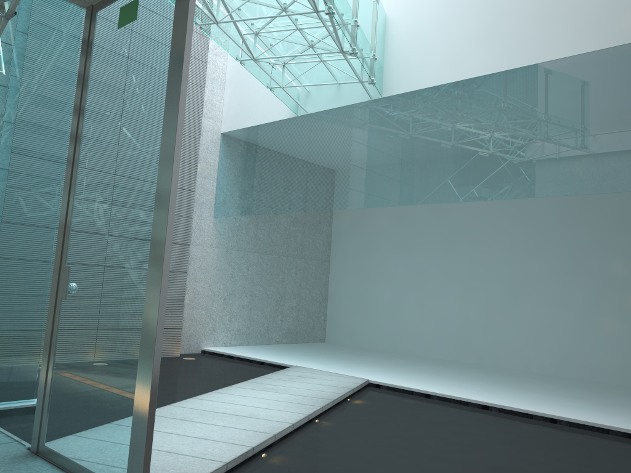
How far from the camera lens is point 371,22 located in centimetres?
483

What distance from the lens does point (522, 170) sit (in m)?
4.27

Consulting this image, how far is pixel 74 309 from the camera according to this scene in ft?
7.54

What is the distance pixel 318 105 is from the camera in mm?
5813

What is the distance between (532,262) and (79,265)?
5392 millimetres

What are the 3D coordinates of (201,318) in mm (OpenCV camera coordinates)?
(-1366, 1209, 6527)

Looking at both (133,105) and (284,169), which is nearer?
(133,105)

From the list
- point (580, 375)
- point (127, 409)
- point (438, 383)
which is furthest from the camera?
point (580, 375)

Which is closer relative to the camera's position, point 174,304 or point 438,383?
point 438,383

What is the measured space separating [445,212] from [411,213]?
0.52 meters

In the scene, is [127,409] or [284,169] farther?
[284,169]

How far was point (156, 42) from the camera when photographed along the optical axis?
216cm

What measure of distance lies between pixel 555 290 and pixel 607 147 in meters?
2.71

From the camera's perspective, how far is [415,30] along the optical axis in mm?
5123

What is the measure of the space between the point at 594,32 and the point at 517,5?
70 cm

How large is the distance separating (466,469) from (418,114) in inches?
125

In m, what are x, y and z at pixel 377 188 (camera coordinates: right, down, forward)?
(0.58, -0.27, 5.16)

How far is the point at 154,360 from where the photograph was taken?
186 centimetres

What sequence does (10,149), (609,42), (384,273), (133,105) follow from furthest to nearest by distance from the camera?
(384,273), (609,42), (10,149), (133,105)

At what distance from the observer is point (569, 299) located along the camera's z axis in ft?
19.9

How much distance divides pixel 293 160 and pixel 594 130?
302 centimetres

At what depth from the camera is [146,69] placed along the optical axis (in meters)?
2.18

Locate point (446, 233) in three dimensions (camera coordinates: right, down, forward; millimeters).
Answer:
(1716, 204, 7157)
